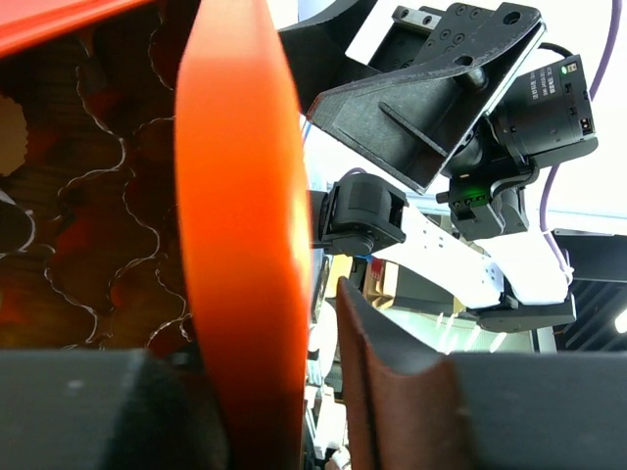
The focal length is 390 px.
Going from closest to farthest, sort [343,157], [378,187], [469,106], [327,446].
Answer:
[469,106], [378,187], [343,157], [327,446]

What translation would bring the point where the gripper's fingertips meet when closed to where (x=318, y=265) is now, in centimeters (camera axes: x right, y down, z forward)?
(1.3, 4.7, 72.5)

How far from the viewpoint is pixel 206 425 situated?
0.056m

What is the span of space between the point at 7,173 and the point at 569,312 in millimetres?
539

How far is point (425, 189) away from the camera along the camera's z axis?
202 mm

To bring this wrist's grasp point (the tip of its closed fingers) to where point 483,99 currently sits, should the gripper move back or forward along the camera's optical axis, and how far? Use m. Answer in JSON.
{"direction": "forward", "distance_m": 0.043}

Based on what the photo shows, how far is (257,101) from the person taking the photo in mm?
53

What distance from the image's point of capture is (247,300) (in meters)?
0.051

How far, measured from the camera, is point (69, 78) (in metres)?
0.117

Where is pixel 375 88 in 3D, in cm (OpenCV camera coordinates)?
(2.7, -6.7, 17.2)

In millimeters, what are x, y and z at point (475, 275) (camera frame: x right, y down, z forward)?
(204, 49, 485)

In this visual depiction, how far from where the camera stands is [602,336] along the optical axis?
11.571 feet

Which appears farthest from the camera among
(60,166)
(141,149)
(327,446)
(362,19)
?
(327,446)

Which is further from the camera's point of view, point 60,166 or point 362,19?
point 362,19

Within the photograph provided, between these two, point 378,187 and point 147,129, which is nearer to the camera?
point 147,129

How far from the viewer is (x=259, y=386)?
0.181ft

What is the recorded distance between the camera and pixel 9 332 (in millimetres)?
125

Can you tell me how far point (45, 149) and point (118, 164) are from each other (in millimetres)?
22

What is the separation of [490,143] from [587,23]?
16.57 inches

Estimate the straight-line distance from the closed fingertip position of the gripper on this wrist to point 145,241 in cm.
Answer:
7.0

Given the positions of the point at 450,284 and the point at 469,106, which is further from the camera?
the point at 450,284

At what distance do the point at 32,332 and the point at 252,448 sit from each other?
0.104m

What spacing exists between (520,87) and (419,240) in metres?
0.210

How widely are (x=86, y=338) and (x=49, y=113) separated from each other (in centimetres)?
7.6

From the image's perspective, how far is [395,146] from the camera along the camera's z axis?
19.4 centimetres

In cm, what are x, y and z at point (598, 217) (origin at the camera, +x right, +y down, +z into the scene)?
(57.4, -3.9, 77.0)

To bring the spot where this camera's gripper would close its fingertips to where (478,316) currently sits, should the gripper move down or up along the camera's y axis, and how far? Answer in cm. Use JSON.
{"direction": "down", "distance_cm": 9.1}
